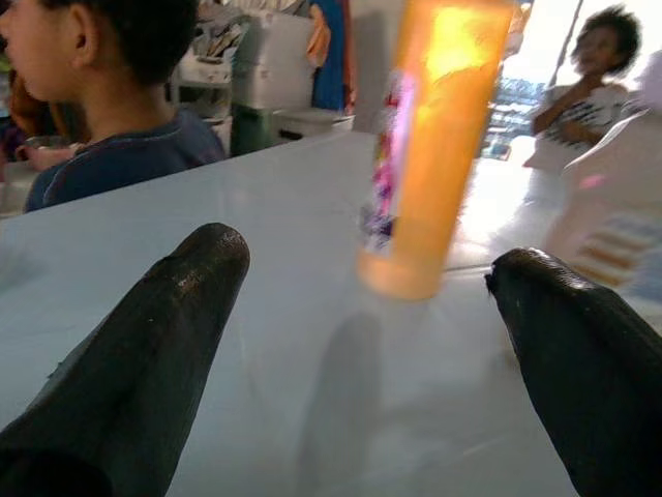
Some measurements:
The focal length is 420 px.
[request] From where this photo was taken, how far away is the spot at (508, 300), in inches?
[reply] The camera is 3.8 in from the spot at (508, 300).
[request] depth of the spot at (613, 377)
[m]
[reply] Roughly 0.065 m from the viewpoint.
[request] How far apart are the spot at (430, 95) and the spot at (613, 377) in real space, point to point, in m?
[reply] About 0.164 m apart.
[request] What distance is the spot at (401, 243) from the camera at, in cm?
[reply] Close to 22.8 cm.
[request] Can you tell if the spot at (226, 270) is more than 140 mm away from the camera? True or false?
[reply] False.
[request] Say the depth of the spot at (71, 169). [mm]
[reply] Somewhere near 500 mm.
